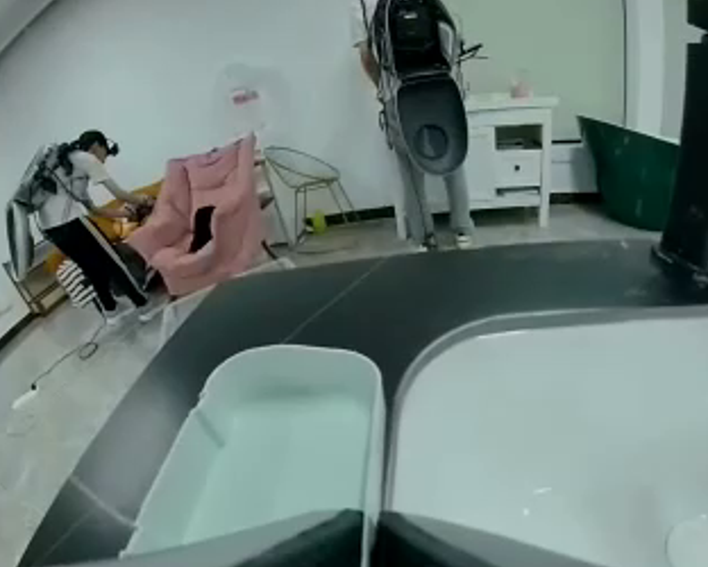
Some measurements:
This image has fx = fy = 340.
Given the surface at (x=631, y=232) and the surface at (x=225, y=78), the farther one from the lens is the surface at (x=225, y=78).
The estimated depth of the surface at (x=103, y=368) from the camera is 1.74 m.
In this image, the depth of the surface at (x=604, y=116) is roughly 2.18 m.
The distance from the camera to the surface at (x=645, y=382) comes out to 0.14 m.
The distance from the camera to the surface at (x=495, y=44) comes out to 2.12 m.
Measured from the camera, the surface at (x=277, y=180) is 2.39 m away.
